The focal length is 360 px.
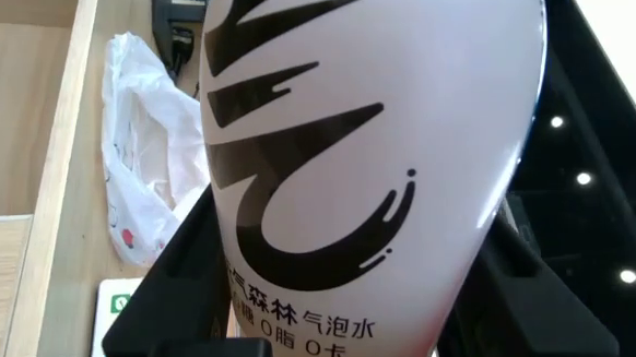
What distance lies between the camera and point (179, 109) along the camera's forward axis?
1.945 feet

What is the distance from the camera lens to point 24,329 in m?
0.230

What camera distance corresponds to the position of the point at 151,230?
0.435 m

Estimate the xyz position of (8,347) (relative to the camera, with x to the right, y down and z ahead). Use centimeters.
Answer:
(-19.9, 10.9, 22.2)

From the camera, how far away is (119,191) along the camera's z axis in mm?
384

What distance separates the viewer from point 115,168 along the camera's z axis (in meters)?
0.370

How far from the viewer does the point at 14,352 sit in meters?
0.223

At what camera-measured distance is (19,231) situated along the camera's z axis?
25.1 centimetres

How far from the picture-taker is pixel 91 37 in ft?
1.121

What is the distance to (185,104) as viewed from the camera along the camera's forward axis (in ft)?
1.919
